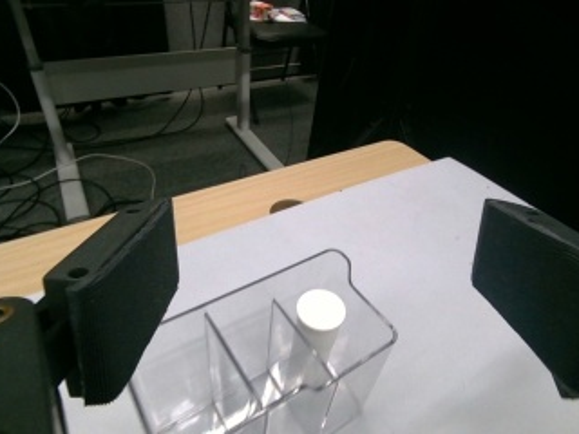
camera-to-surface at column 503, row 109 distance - 938mm
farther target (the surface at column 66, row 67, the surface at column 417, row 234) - the surface at column 66, row 67
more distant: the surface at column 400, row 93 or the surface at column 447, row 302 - the surface at column 400, row 93
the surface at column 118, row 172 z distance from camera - 1545mm
